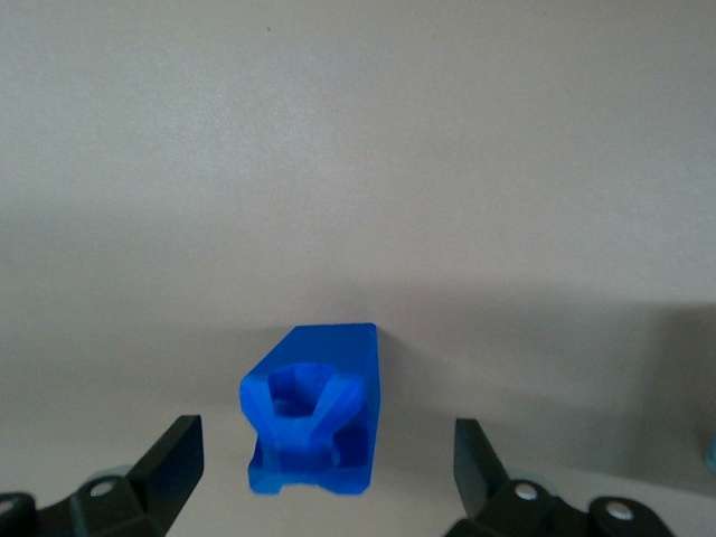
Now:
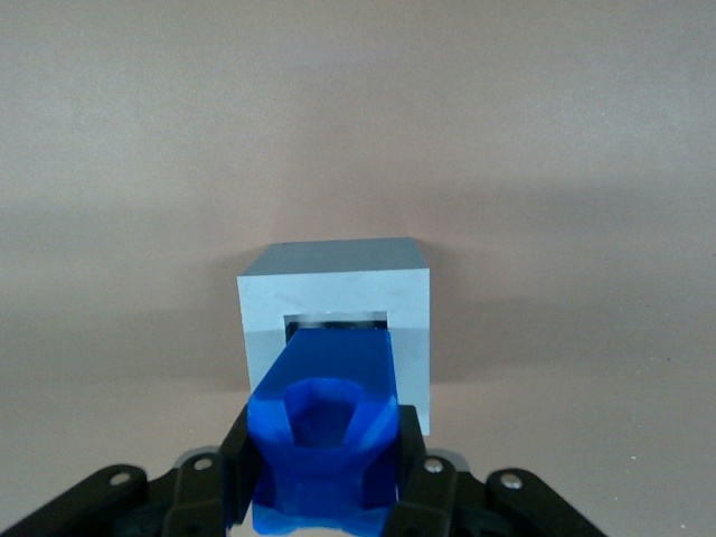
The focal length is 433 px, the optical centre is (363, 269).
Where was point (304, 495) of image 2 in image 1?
moved
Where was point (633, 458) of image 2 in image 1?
out of view
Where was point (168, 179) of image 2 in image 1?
[668, 188]
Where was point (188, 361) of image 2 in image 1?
[596, 421]
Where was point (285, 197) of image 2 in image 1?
out of view
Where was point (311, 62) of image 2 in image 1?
out of view
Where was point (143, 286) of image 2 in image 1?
[581, 312]
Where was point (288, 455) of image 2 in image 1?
moved
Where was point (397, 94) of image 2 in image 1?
out of view
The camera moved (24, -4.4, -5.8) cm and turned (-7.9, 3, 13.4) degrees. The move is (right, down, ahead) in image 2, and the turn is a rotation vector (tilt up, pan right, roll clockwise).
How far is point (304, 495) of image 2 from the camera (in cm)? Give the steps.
Same point in image 1: it moved, so can't triangulate
Depth ≈ 12.3 cm
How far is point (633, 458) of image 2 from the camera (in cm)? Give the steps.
Same point in image 1: out of view, so can't triangulate
Depth ≈ 32.1 cm
